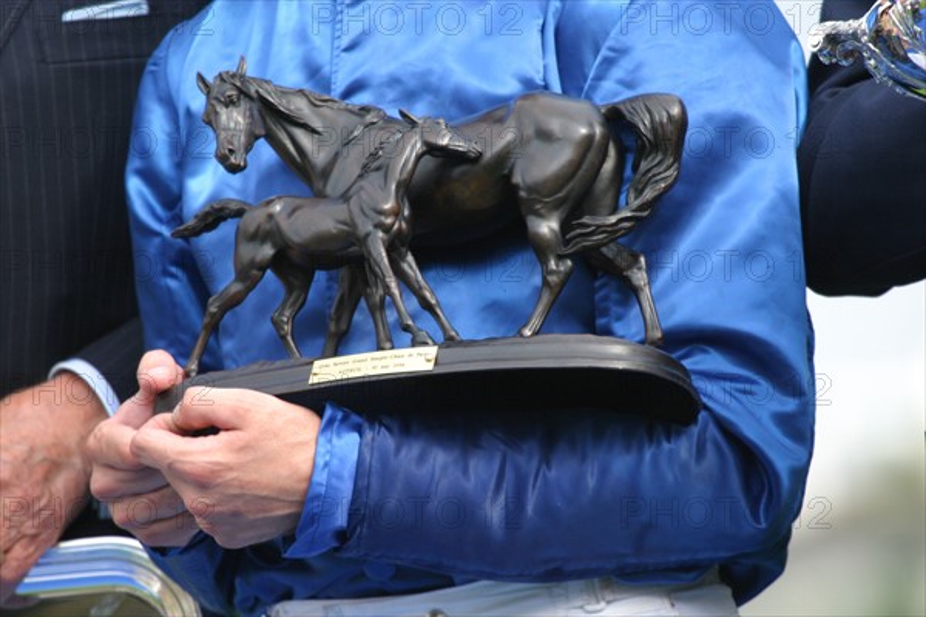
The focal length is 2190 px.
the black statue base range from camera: 1.47 metres
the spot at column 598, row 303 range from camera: 1.57 metres
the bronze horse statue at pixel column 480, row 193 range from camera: 1.54 metres
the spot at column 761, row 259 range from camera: 1.54 metres
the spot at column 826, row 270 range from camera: 1.66 metres
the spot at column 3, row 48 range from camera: 1.95 metres
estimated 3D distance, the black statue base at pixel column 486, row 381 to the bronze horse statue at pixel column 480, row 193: 0.15 metres
